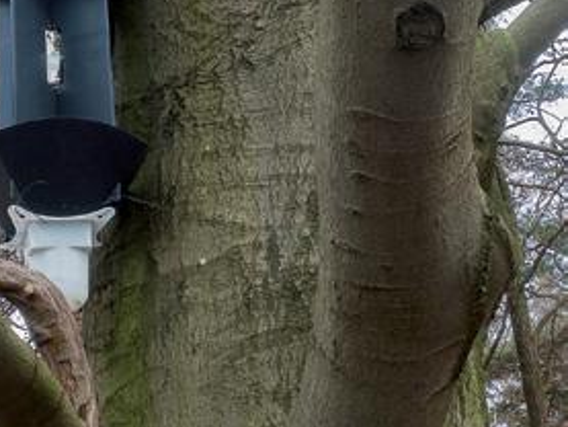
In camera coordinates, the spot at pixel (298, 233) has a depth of 2.72 m.
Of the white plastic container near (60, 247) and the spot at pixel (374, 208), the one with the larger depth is the white plastic container near (60, 247).
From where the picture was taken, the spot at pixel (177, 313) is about 2.74 m away.
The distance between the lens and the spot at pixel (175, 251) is 2.80 m.
